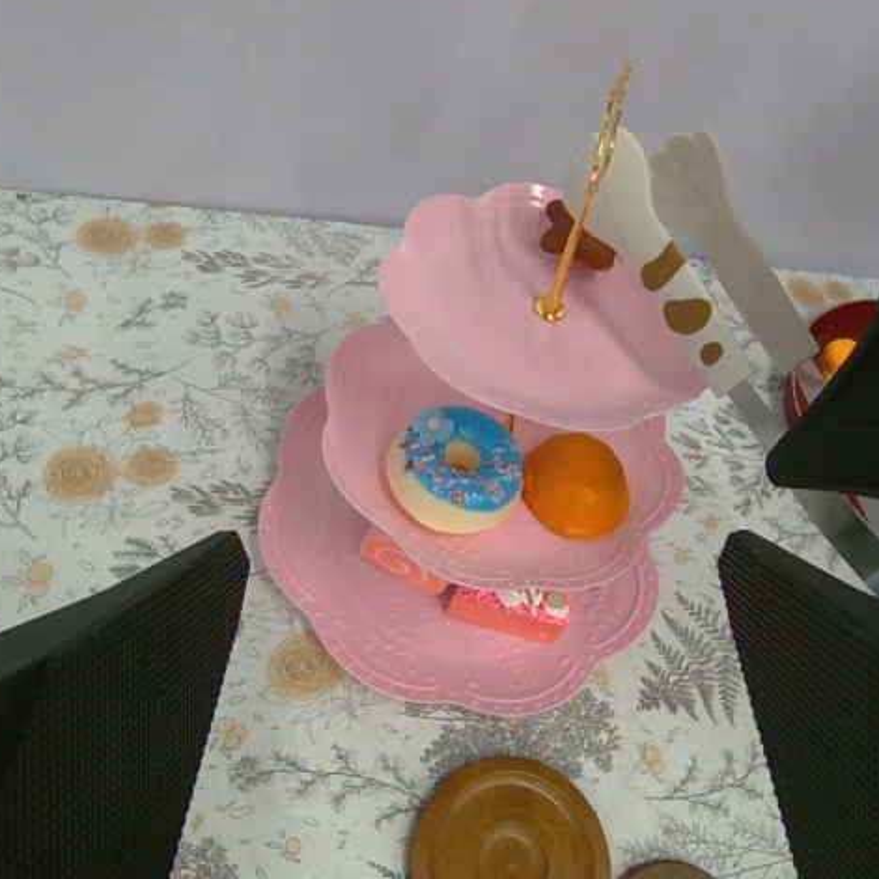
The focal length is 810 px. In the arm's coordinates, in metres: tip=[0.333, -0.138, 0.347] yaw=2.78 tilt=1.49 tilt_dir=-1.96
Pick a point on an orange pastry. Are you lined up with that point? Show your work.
Orange pastry: pixel (573, 476)
Where the gripper would land if lowered straight down: (322, 835)
Error right in the image ≈ 0.099 m
Error up in the image ≈ 0.155 m
Image right, in the arm's axes = (cos(yaw), sin(yaw)) = (cos(2.78), sin(2.78)) = (-0.935, 0.354)
Image up, in the arm's axes = (-sin(yaw), cos(yaw)) = (-0.354, -0.935)
Move = error right × image right + error up × image up = 0.099 × (-0.935, 0.354) + 0.155 × (-0.354, -0.935) = (-0.147, -0.110) m
Target = tip + move = (0.333, -0.138) + (-0.147, -0.110) = (0.186, -0.248) m
Distance to move = √((-0.147)² + (-0.110)²) = 0.184 m
Lined up (within 0.02 m)? 0.184 ≥ 0.02, so no
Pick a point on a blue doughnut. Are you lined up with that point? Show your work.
Blue doughnut: pixel (480, 488)
Where the gripper would land if lowered straight down: (322, 835)
Error right in the image ≈ 0.046 m
Error up in the image ≈ 0.133 m
Image right, in the arm's axes = (cos(yaw), sin(yaw)) = (cos(2.78), sin(2.78)) = (-0.935, 0.354)
Image up, in the arm's axes = (-sin(yaw), cos(yaw)) = (-0.354, -0.935)
Move = error right × image right + error up × image up = 0.046 × (-0.935, 0.354) + 0.133 × (-0.354, -0.935) = (-0.090, -0.108) m
Target = tip + move = (0.333, -0.138) + (-0.090, -0.108) = (0.243, -0.246) m
Distance to move = √((-0.090)² + (-0.108)²) = 0.141 m
Lined up (within 0.02 m)? 0.141 ≥ 0.02, so no
